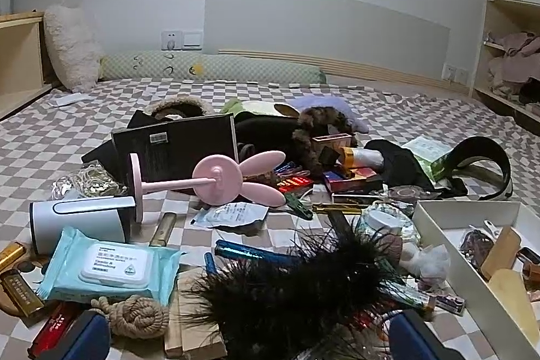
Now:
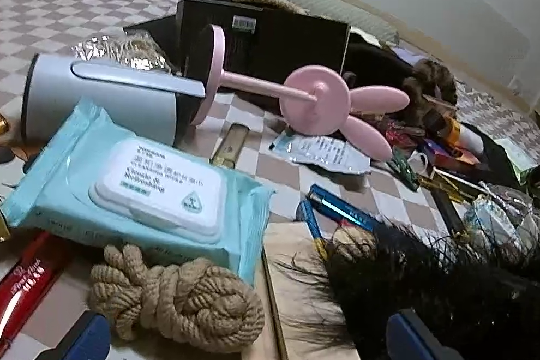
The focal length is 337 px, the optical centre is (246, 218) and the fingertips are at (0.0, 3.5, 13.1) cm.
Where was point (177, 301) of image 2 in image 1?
[124, 315]
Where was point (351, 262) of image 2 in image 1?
[218, 281]
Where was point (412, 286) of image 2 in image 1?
[258, 285]
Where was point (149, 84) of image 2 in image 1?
[100, 207]
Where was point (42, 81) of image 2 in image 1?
[39, 221]
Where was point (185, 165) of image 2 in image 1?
[126, 251]
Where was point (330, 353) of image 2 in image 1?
[201, 327]
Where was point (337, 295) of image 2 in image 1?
[208, 299]
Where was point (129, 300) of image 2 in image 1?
[104, 320]
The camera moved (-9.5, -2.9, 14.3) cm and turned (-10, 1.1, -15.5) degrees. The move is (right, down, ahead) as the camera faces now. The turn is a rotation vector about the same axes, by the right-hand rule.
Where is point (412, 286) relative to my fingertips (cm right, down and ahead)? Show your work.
Same point in image 1: (258, 285)
Lens distortion: too large to triangulate
Depth by eye ≈ 14.7 cm
Right of the camera ≈ 8.0 cm
Down from the camera ≈ 3.3 cm
Offset = (right, down, depth) − fingertips = (8.0, 3.3, 14.7) − (0.0, 3.5, 13.1) = (8.0, -0.2, 1.6) cm
Would closing now pinch that exact spot? no
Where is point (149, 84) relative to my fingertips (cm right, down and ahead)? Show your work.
Same point in image 1: (100, 207)
Lens distortion: too large to triangulate
Depth by eye ≈ 22.1 cm
Right of the camera ≈ -7.0 cm
Down from the camera ≈ -9.7 cm
Offset = (right, down, depth) − fingertips = (-7.0, -9.7, 22.1) − (0.0, 3.5, 13.1) = (-7.0, -13.2, 9.0) cm
Would closing now pinch that exact spot? no
